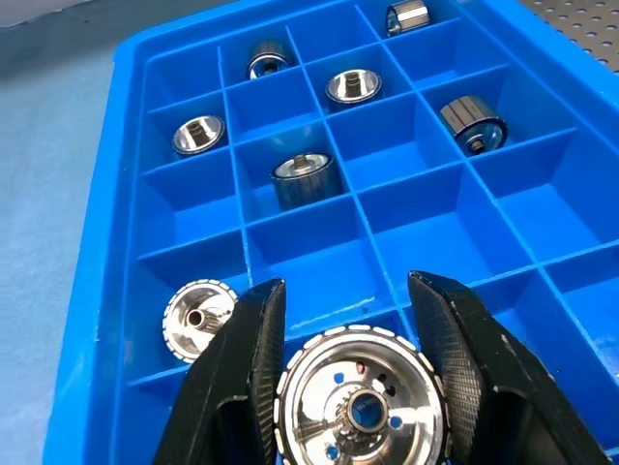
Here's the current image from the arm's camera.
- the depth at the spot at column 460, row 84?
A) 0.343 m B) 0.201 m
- B) 0.201 m
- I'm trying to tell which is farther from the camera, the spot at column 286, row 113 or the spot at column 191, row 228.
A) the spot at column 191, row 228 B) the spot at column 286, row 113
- B) the spot at column 286, row 113
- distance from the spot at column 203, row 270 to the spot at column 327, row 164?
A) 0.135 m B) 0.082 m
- B) 0.082 m
